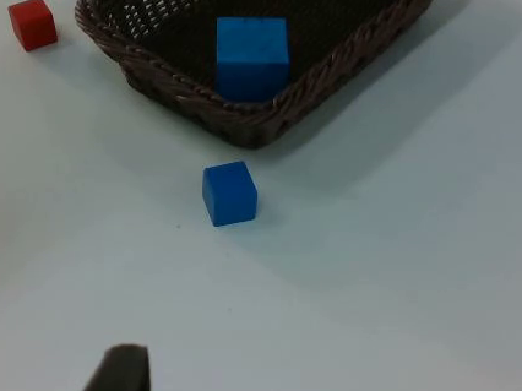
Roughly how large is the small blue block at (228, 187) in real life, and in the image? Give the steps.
Actual span: about 3.9 cm
Edge pixels: (224, 164), (235, 222)
Span in the image = sqrt((235 - 224)^2 + (222 - 164)^2) = 59 px
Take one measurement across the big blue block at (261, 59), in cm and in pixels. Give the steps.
Actual span: about 4.8 cm
Edge pixels: (217, 59), (289, 60)
Span in the image = sqrt((289 - 217)^2 + (60 - 59)^2) = 72 px
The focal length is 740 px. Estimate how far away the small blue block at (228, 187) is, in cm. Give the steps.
Distance from the camera = focal length * actual span / span in the image = 740 * 3.9 / 59 = 48.9 cm
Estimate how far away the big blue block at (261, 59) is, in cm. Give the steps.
Distance from the camera = focal length * actual span / span in the image = 740 * 4.8 / 72 = 49.3 cm
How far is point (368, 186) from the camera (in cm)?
51.7
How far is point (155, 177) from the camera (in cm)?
52.9
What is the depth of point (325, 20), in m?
0.631
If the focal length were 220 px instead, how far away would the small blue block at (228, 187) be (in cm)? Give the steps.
Distance from the camera = focal length * actual span / span in the image = 220 * 3.9 / 59 = 14.5 cm
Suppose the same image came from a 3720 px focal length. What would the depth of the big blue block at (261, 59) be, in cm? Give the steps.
Distance from the camera = focal length * actual span / span in the image = 3720 * 4.8 / 72 = 248.0 cm
